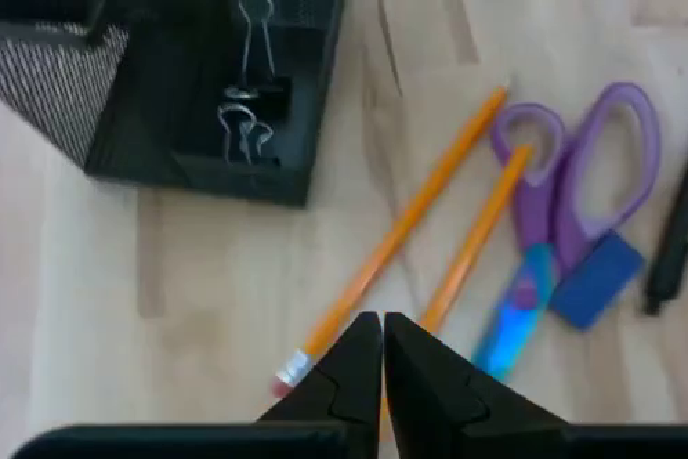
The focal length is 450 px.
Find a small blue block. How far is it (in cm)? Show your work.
Location: (597, 281)
Edges: (578, 265), (614, 297)
Apparent size = √((614 - 578)² + (297 - 265)²) = 48 px
Physical size ≈ 2.0 cm
Depth = focal length · physical size / apparent size = 450 · 2.0 / 48 = 18.8 cm
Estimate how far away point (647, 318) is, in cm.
19.3
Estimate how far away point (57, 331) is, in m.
0.193
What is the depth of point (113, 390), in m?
0.185
